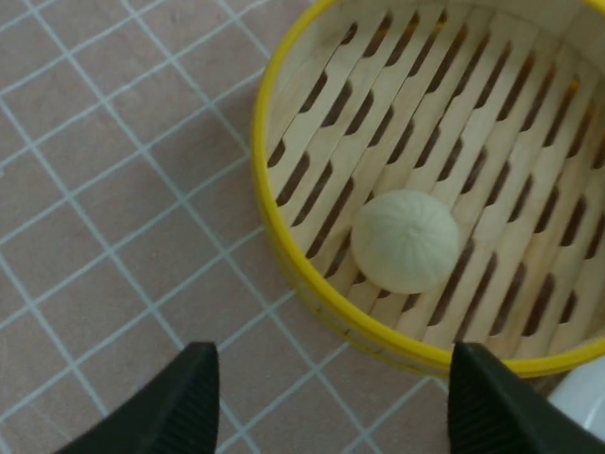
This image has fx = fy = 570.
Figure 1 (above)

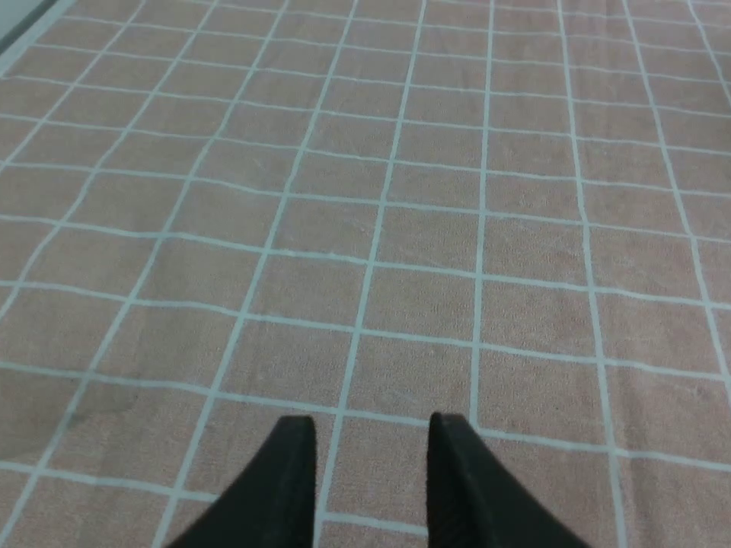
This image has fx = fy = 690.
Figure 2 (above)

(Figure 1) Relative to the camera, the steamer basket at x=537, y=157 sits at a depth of 0.316 m.
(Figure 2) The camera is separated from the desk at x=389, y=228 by 0.329 m.
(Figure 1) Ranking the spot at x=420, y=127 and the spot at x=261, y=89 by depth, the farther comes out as the spot at x=420, y=127.
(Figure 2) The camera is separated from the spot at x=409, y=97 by 0.415 m.
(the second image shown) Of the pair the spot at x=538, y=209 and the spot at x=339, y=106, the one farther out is the spot at x=339, y=106.
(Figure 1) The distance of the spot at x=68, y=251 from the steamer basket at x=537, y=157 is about 0.264 m.
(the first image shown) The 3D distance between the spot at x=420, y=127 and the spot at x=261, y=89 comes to 0.098 m.
